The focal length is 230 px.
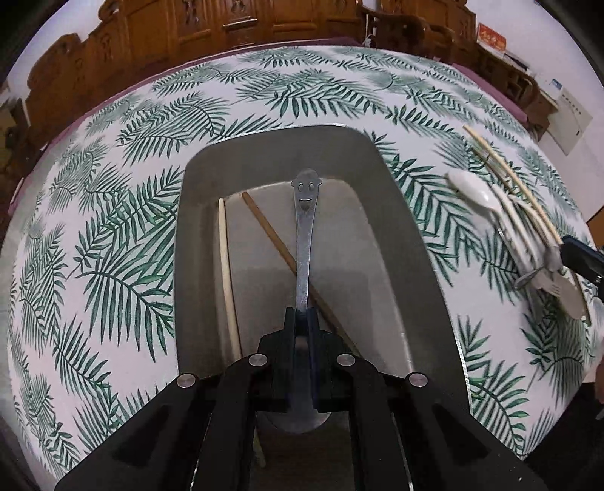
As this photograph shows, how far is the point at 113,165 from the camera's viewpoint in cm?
21.8

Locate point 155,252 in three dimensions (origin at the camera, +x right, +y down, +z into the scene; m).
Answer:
(-0.119, -0.003, 0.162)

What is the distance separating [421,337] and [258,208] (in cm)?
14.4

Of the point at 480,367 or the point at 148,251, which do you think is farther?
the point at 148,251

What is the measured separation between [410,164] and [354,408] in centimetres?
21.7

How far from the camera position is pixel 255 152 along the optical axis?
149 millimetres

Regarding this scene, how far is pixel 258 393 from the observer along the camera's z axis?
6.8cm

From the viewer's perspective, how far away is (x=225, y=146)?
137 millimetres

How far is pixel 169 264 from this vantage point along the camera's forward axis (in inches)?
6.22

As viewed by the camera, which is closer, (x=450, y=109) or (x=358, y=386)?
(x=358, y=386)

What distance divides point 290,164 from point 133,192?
0.172 m

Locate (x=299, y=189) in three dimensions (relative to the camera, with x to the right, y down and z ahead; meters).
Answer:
(-0.001, -0.045, 0.148)

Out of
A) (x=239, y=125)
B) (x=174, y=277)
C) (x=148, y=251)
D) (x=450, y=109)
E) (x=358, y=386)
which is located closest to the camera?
(x=358, y=386)

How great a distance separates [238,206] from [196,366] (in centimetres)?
12.2

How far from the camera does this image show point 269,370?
0.077 meters

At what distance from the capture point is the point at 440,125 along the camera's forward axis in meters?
0.236

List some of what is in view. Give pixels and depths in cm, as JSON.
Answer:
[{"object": "pale chopstick", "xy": [227, 272], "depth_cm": 15.0}, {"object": "grey tray", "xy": [408, 234], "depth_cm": 11.6}, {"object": "brown chopstick", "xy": [279, 249], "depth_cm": 15.8}]

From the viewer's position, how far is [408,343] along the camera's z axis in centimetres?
13.0
